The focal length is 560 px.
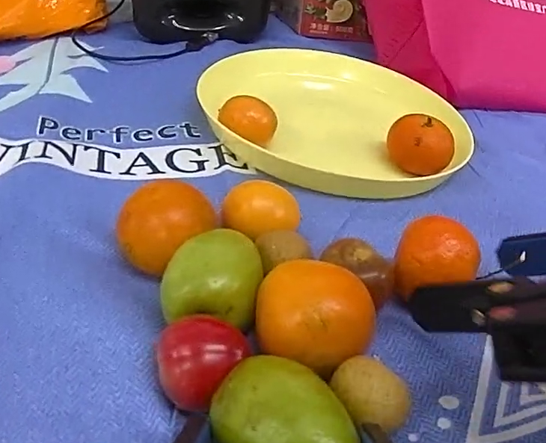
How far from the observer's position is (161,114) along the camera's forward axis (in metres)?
0.363

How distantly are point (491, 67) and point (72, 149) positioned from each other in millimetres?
331

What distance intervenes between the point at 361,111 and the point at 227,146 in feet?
0.415

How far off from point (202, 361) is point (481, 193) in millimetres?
227

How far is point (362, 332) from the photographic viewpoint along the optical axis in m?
0.186

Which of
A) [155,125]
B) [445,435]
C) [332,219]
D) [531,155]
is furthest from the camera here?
[531,155]

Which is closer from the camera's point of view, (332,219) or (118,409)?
(118,409)

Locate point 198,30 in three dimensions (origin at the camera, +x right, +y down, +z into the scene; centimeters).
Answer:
(-6.6, -17.2, 47.7)

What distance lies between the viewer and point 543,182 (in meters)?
0.357

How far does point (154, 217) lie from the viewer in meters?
0.226

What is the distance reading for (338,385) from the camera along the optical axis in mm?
169

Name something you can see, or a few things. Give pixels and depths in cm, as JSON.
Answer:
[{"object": "green mango", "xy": [284, 438], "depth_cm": 13.3}]

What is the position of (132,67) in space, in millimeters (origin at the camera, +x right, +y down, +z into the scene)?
(-109, -123, 420)

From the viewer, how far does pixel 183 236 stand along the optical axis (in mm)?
225

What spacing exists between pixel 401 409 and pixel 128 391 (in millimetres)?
91

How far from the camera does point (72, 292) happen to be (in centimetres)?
21.6

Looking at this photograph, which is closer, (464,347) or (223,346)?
(223,346)

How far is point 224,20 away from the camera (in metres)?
0.483
